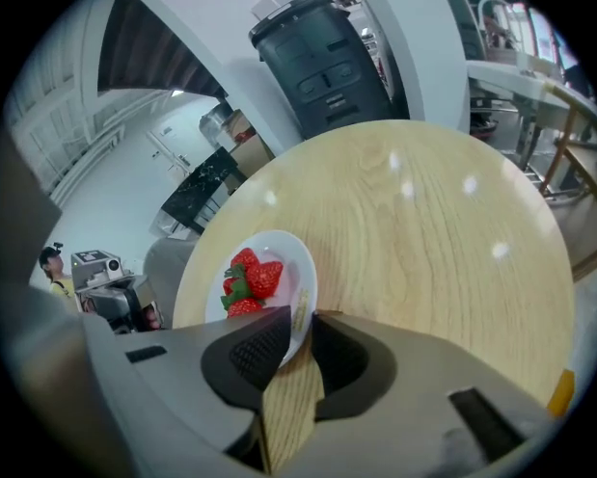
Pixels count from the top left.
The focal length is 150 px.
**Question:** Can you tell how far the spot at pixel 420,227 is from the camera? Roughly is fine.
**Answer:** 8 centimeters

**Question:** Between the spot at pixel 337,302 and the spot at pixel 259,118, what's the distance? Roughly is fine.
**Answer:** 88 centimeters

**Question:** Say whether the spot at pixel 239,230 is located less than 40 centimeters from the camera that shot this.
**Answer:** Yes

